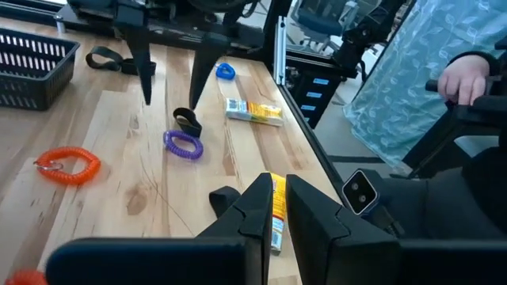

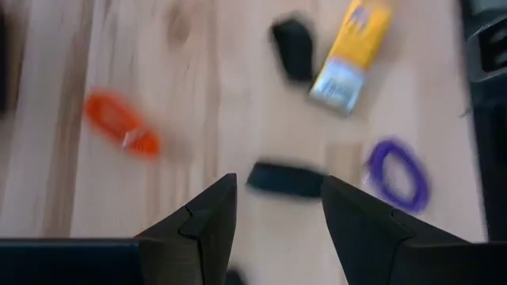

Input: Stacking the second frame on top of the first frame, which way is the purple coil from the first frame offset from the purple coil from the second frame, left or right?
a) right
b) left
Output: b
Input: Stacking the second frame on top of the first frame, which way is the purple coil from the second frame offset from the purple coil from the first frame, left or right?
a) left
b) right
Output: b
